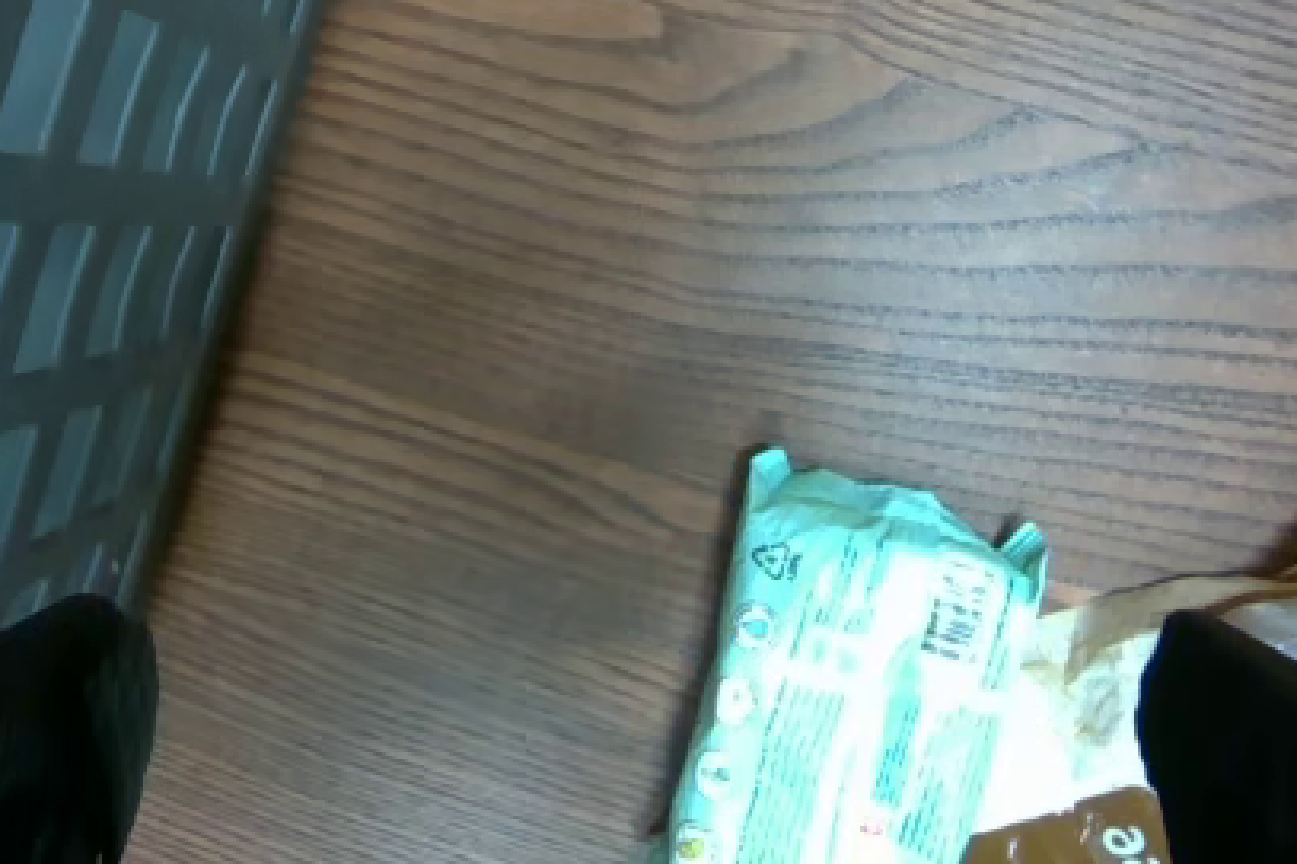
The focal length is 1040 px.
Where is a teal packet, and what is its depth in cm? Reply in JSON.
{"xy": [877, 613], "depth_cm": 25.7}
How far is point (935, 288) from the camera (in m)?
0.28
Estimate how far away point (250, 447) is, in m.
0.29
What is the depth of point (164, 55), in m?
0.19
